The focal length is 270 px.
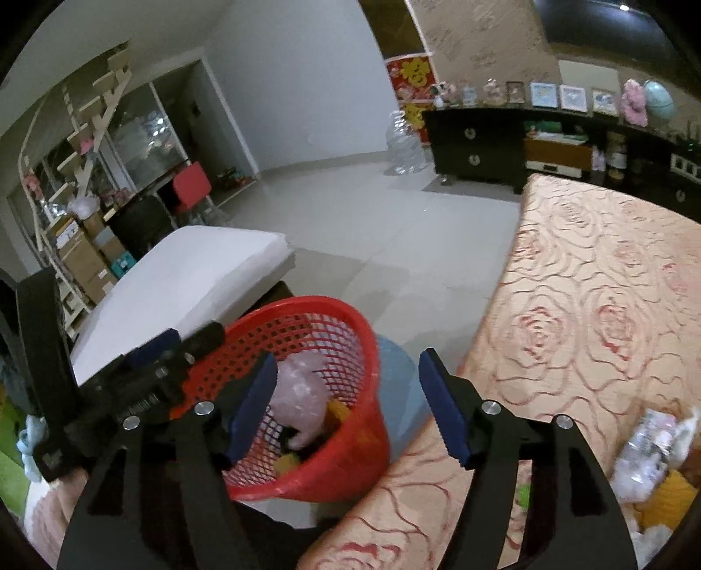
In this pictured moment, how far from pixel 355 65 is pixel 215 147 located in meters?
2.961

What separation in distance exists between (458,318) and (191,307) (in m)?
0.679

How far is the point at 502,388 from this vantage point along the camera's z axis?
19.2cm

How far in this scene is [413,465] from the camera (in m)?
0.173

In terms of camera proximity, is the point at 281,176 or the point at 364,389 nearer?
the point at 364,389

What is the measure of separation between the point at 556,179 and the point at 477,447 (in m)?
0.565

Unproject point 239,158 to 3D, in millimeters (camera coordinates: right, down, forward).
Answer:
(-1532, -1847, 3283)

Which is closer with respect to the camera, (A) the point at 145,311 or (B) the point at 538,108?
(A) the point at 145,311

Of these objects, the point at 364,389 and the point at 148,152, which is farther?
the point at 148,152

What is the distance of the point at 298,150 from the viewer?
2.579 metres

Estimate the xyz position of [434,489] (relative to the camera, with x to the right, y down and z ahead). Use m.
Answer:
(0.064, 0.148, 0.152)

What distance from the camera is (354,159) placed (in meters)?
2.196

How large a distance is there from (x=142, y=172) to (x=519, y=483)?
3672 millimetres

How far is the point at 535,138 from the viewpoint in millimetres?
863

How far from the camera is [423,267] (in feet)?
3.128

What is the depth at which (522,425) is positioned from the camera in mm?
68

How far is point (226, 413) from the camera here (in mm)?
73
